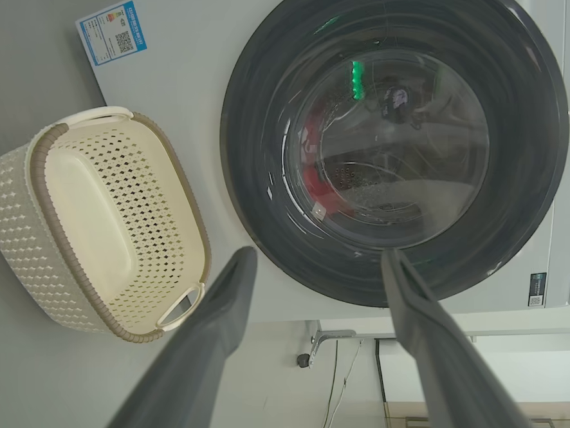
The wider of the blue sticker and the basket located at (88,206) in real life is the basket.
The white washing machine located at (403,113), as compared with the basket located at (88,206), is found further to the right in the image.
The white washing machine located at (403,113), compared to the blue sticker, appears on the right side in the image.
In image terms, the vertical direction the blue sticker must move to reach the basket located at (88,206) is down.
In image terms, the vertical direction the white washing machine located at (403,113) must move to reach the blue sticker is up.
